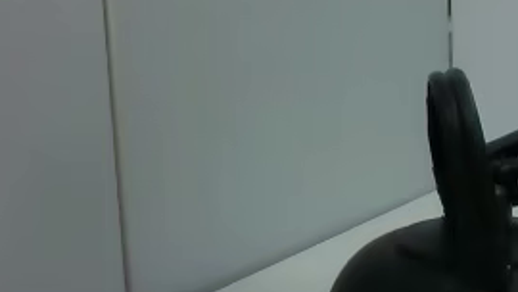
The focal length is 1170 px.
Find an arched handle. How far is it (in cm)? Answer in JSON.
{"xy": [474, 210], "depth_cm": 41.9}
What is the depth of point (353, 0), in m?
0.821
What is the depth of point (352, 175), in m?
0.839
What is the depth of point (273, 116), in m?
0.759
